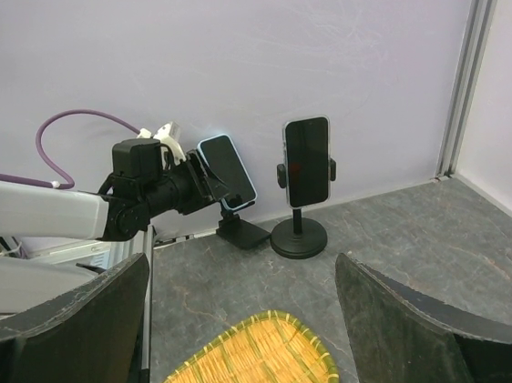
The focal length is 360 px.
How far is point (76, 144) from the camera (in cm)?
68.5
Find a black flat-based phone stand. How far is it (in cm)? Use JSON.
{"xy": [234, 230], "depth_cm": 73.7}
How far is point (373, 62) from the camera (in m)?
0.703
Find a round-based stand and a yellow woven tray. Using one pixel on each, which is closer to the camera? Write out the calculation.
Round-based stand: pixel (291, 244), depth ≈ 68.4 cm
Yellow woven tray: pixel (267, 376), depth ≈ 48.9 cm
Depths: 48.9 < 68.4
Answer: yellow woven tray
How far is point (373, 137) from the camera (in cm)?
80.2
